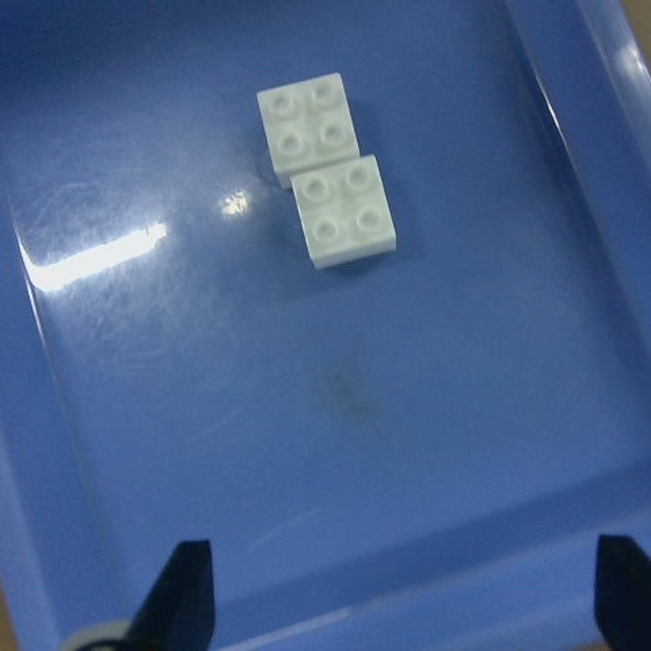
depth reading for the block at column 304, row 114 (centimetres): 23.2
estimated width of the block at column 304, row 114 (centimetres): 3.2
